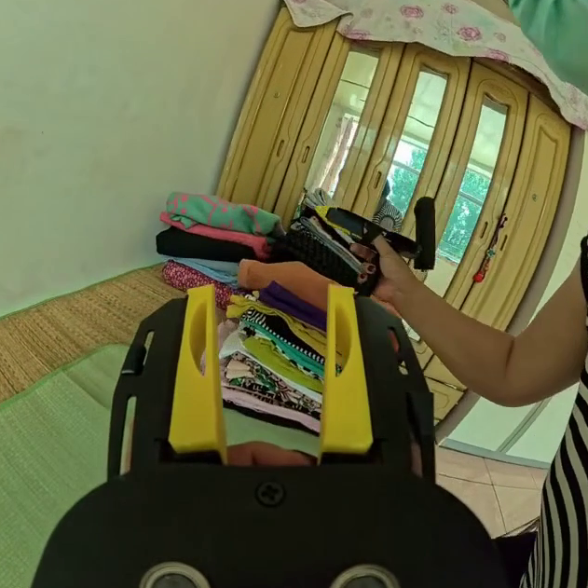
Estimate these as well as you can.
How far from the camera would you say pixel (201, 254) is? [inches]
39
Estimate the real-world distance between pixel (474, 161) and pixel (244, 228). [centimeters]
113
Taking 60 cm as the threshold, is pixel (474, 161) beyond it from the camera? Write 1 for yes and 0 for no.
1
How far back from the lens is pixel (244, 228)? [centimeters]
102
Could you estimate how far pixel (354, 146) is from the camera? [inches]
45
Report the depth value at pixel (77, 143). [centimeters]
55
